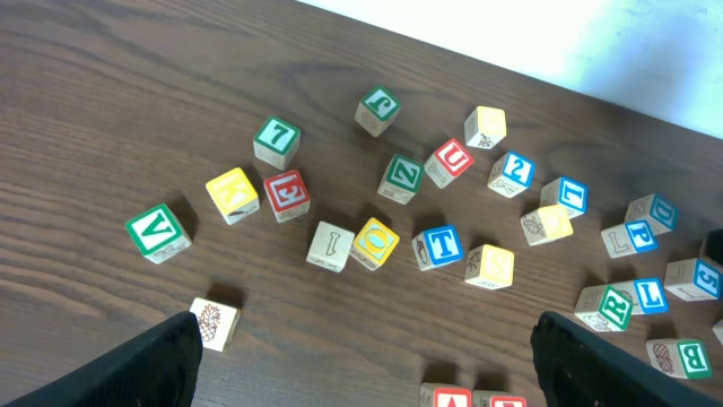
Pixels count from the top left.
- What width must the gripper clear to close on the yellow cube @ (375, 242)?
- 3.0 centimetres
- how far the block @ (156, 232) from the yellow cube @ (375, 242)
- 16.3 centimetres
- Estimate the camera's range to the yellow cube @ (375, 242).
- 29.6 centimetres
